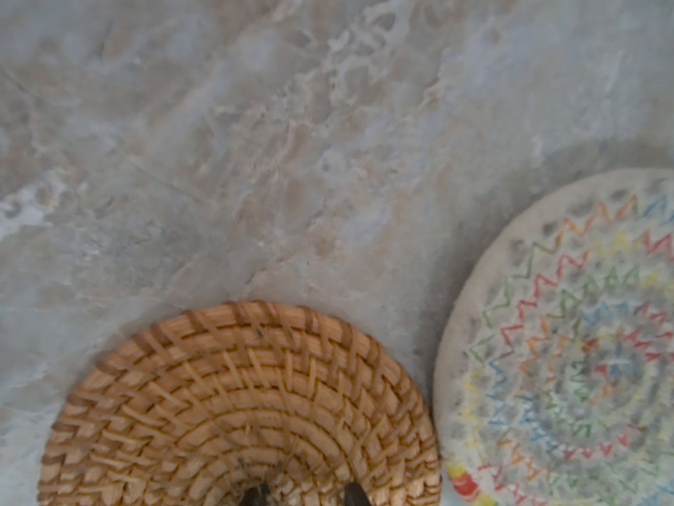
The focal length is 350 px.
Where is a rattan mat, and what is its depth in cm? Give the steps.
Position in the image: (236, 402)
Endpoints: (46, 448), (436, 448)
Size in pixels = 436 - 46 = 390 px
Physical size ≈ 10.0 cm
Depth = focal length * physical size / size in pixels = 350 * 10.0 / 390 = 9.0 cm
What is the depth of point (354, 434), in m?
0.095
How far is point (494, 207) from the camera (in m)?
0.092
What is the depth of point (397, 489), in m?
0.101
